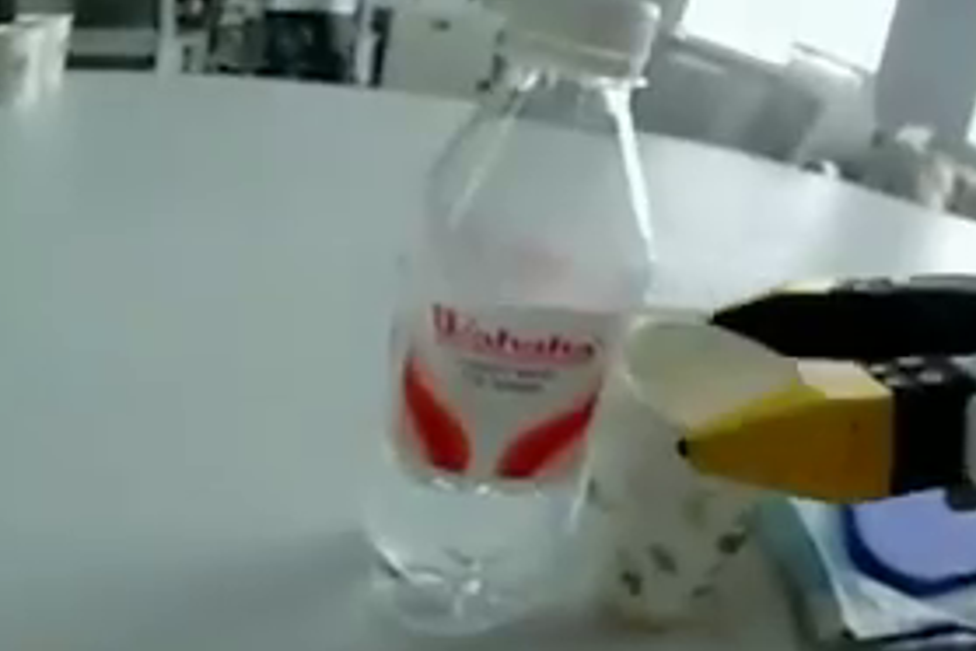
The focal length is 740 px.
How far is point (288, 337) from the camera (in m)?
0.34
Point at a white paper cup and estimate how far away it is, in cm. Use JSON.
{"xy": [666, 530], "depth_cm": 20.7}
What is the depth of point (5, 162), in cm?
48.2
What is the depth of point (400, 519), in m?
0.20
